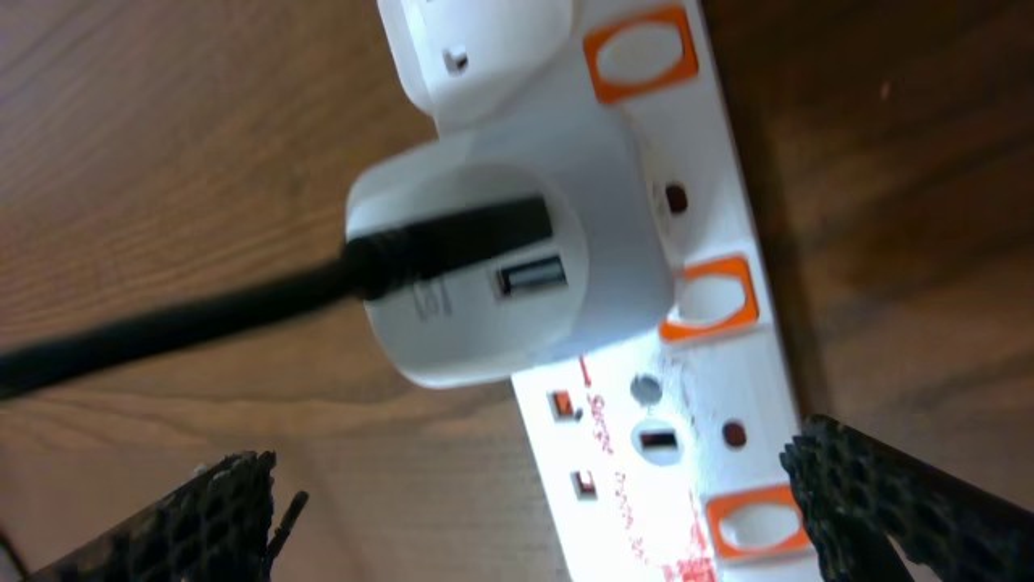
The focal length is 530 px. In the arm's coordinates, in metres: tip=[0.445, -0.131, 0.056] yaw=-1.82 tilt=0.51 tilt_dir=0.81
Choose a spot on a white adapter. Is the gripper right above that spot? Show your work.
White adapter: at (572, 293)
Where the gripper would land: (584, 401)
Error right in the picture ≈ 0.008 m (measured parallel to the ground, though from here the point appears left of the landing spot)
Error up in the picture ≈ 0.034 m
Picture right, in the arm's axes = (cos(yaw), sin(yaw)) = (cos(-1.82), sin(-1.82)) = (-0.247, -0.969)
Picture up, in the arm's axes = (-sin(yaw), cos(yaw)) = (0.969, -0.247)
Move = error right × picture right + error up × picture up = 0.008 × (-0.247, -0.969) + 0.034 × (0.969, -0.247) = (0.031, -0.016) m
Goal = tip + move = (0.445, -0.131) + (0.031, -0.016) = (0.476, -0.147) m
Length of the move = √(0.031² + (-0.016)²) = 0.035 m
Lined up (within 0.02 m)? 0.035 ≥ 0.02, so no
